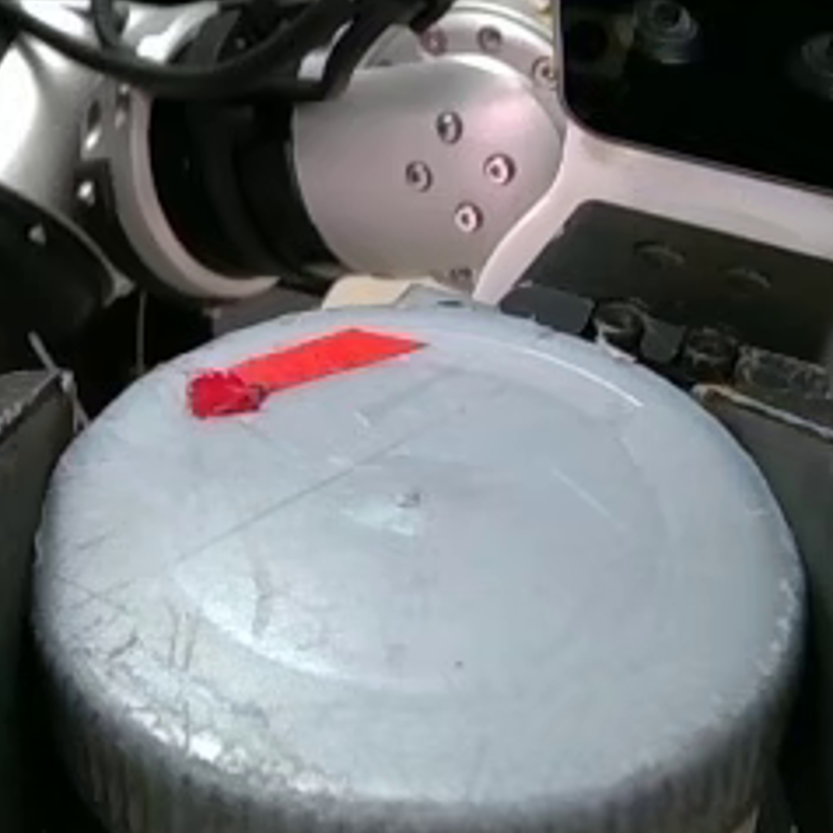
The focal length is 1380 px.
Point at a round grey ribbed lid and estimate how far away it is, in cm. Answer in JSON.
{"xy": [407, 614], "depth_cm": 7.5}
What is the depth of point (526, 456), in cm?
8.7
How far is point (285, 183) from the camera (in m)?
0.289
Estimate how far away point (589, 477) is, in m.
0.085
